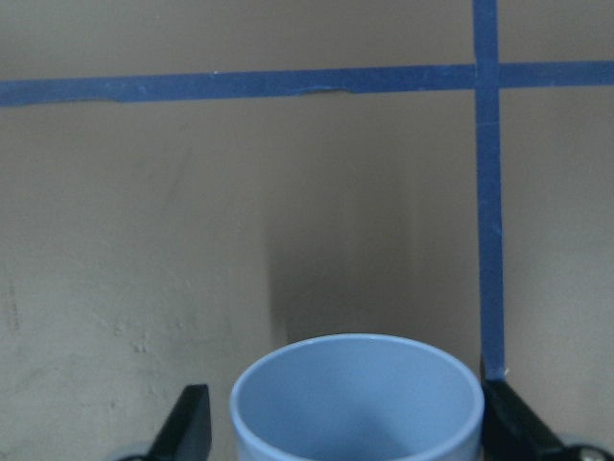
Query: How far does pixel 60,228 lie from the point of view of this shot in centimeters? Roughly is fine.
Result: Pixel 60,228 is at a depth of 17 centimeters.
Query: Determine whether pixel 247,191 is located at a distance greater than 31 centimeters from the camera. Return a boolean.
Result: false
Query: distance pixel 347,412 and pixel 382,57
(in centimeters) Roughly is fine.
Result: Going straight from pixel 347,412 to pixel 382,57 covers 14 centimeters.
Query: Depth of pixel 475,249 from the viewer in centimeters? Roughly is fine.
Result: The distance from the camera to pixel 475,249 comes out to 18 centimeters.
